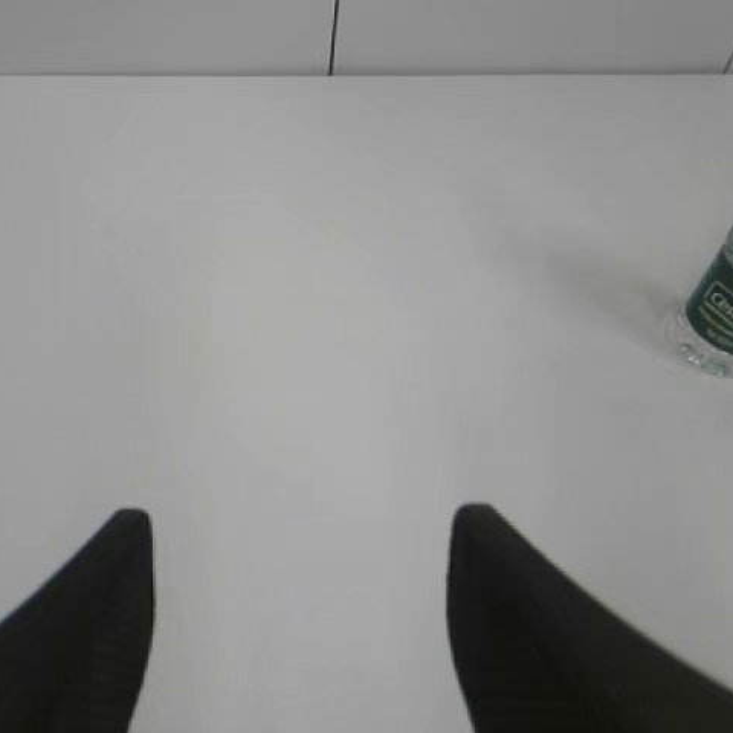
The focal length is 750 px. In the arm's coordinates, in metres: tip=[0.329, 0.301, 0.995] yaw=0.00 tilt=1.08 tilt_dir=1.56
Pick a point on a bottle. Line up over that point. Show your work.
Bottle: at (724, 324)
Spot straight below the gripper: below the image
Error right in the image ≈ 0.249 m
Error up in the image ≈ 0.241 m
Image right, in the arm's axes = (cos(yaw), sin(yaw)) = (cos(0.00), sin(0.00)) = (1.000, 0.000)
Image up, in the arm's axes = (-sin(yaw), cos(yaw)) = (0.000, 1.000)
Move = error right · image right + error up · image up = 0.249 · (1.000, 0.000) + 0.241 · (0.000, 1.000) = (0.249, 0.241) m
Goal = tip + move = (0.329, 0.301) + (0.249, 0.241) = (0.578, 0.542) m
Length of the move = √(0.249² + 0.241²) = 0.347 m
Lined up to begin with (within 0.02 m)? 0.347 ≥ 0.02, so no
